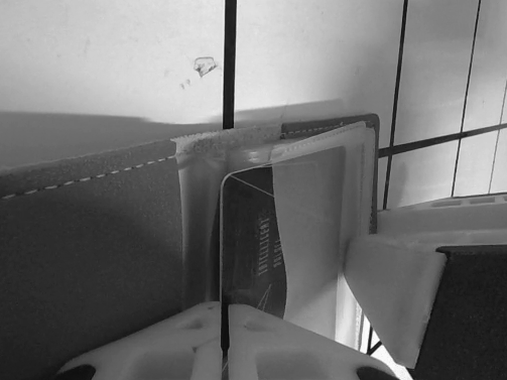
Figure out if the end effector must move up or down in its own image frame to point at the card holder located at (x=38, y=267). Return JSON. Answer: {"answer": "up"}
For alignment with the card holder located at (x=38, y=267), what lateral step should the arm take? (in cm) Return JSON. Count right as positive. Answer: {"right_cm": -3.1}
